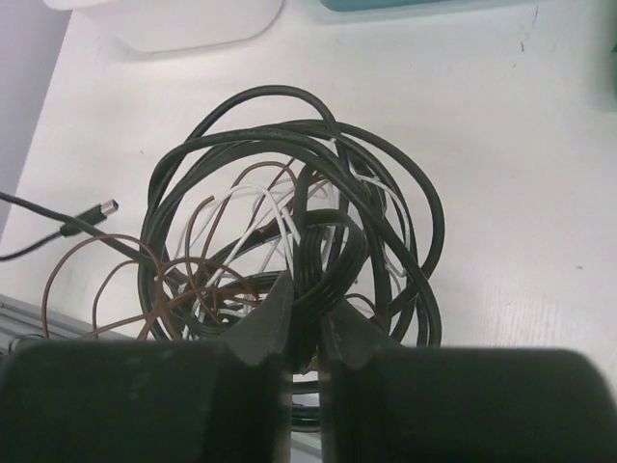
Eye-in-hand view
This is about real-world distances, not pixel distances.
**How distant is the point at <602, 90> from the point at <70, 104>?**
81 centimeters.

**How distant is the point at <242, 330> from the point at <73, 277>?**
61 centimeters.

**How distant is the point at <40, 18> from the point at <239, 53>?**
50 centimeters.

**From where this photo was taken, how far away is the point at <239, 53>?**
58 centimeters.

**I want to know how far the point at <40, 18> is from the camera.**
76 centimeters.

**Check whether the distance from the camera to the point at <73, 277> exceeds 20 centimeters.**
Yes.

**Measured from the camera, is the point at <52, 94> farther than the point at <602, 90>?**
Yes.

